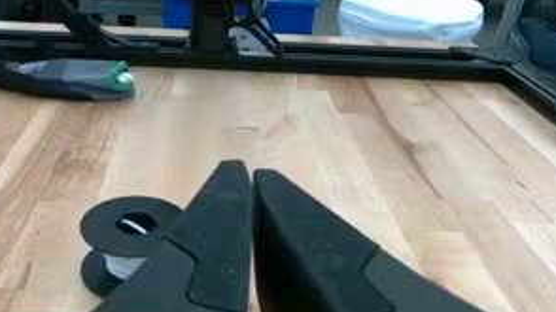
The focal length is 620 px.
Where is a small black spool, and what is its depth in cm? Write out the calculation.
Location: (125, 214)
Edge pixels: (84, 278), (145, 197)
Span in the image = √((145 − 84)² + (278 − 197)²) = 101 px
Physical span ≈ 6.2 cm
Depth = focal length × physical span ÷ span in the image = 620 × 6.2 ÷ 101 = 38.1 cm
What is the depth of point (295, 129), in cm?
59.9
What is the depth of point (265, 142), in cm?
56.8
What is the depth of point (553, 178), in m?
0.525
